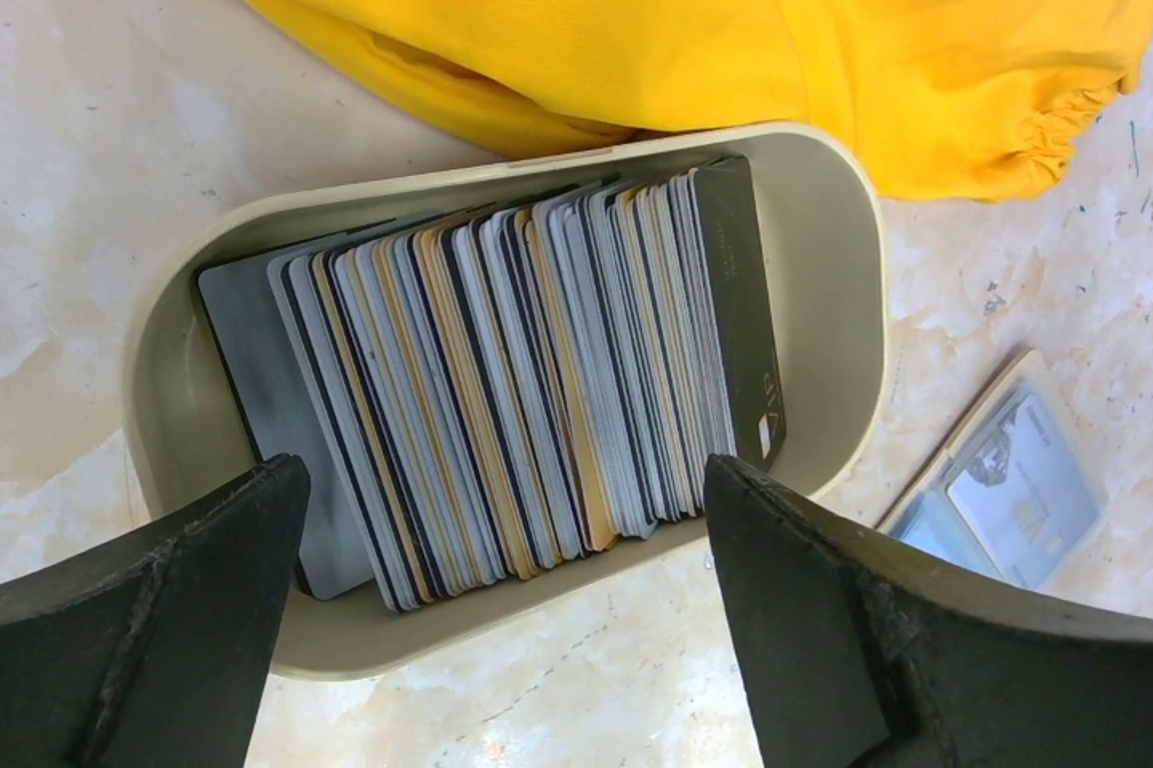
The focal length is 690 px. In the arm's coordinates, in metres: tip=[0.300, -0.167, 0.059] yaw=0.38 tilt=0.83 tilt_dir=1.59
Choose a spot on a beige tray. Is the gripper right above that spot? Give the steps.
Beige tray: pixel (348, 639)
Going straight down, the gripper lands at: (486, 463)
Gap right in the image: about -0.032 m
Gap up in the image: about -0.039 m
Image right, in the arm's axes = (cos(yaw), sin(yaw)) = (cos(0.38), sin(0.38)) = (0.929, 0.371)
Image up, in the arm's axes = (-sin(yaw), cos(yaw)) = (-0.371, 0.929)
Move = gap right * image right + gap up * image up = -0.032 * (0.929, 0.371) + (-0.039) * (-0.371, 0.929) = (-0.015, -0.048) m
New position = tip + move = (0.300, -0.167) + (-0.015, -0.048) = (0.285, -0.215) m
Length of the move = sqrt((-0.015)^2 + (-0.048)^2) = 0.050 m
Lined up (within 0.02 m)? 0.050 >= 0.02, so no
